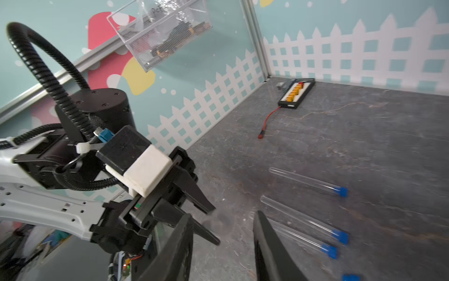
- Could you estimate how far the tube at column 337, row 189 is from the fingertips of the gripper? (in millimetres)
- The fingertips are 317 mm from the tube at column 337, row 189.
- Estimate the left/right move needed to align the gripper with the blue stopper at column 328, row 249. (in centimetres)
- About 17.6 cm right.
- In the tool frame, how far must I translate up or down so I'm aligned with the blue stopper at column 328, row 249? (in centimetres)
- The gripper's vertical error to the blue stopper at column 328, row 249, expressed in its own frame, is 18.4 cm down.
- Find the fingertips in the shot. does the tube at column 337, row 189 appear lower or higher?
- The tube at column 337, row 189 is higher in the shot.
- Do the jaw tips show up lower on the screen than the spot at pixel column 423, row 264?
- No.
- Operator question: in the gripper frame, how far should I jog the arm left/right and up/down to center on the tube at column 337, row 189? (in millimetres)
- In the end effector's frame, pointing the fingers straight at the tube at column 337, row 189 calls for a shift of 228 mm right and 138 mm down.
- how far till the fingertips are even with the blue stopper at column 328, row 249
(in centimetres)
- Close to 9.3 cm.
